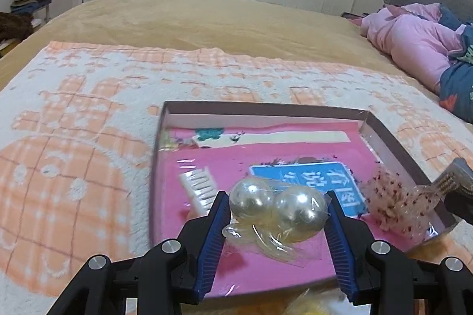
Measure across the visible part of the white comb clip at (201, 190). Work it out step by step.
Actual size ≈ 2.5 cm
Edges: (187, 197), (216, 184)
Size in the image = √((216 − 187)² + (197 − 184)²) = 32 px
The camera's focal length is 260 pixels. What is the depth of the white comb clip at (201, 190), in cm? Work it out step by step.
Distance = focal length × actual size / size in the image = 260 × 2.5 / 32 = 20.3 cm
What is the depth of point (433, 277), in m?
0.060
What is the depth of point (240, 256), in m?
0.195
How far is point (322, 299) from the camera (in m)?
0.165
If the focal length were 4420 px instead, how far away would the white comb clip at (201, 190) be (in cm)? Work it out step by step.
Distance = focal length × actual size / size in the image = 4420 × 2.5 / 32 = 345.3 cm
